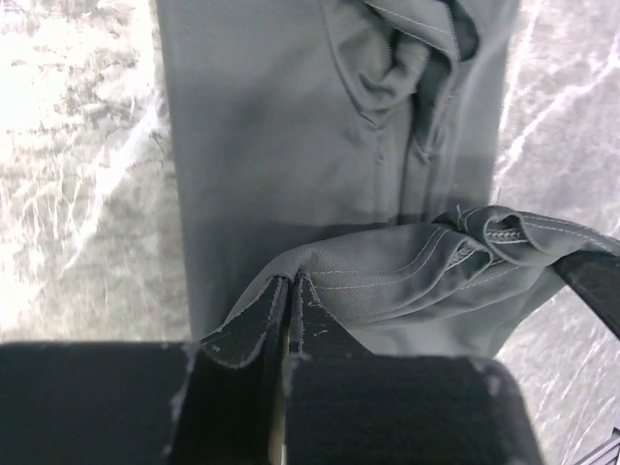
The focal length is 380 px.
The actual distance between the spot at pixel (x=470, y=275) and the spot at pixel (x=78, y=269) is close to 7.2 inches.
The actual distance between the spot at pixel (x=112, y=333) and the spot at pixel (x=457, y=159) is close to 9.0 inches.
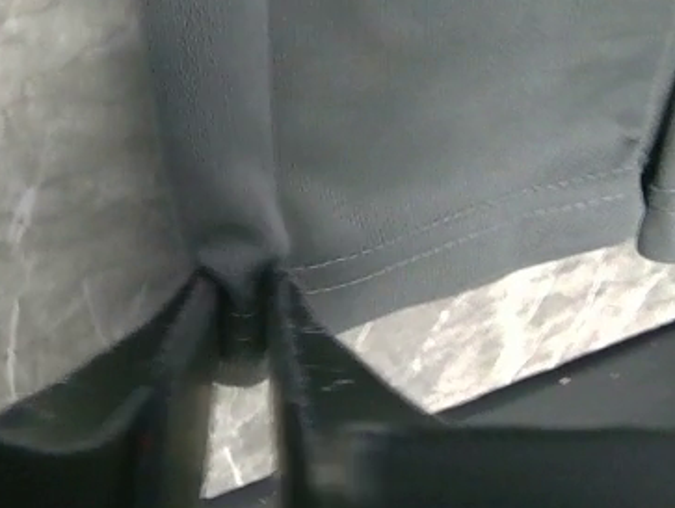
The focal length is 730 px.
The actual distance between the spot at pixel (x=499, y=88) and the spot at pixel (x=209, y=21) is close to 2.9 inches.
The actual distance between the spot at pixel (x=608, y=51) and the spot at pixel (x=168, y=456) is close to 5.4 inches.
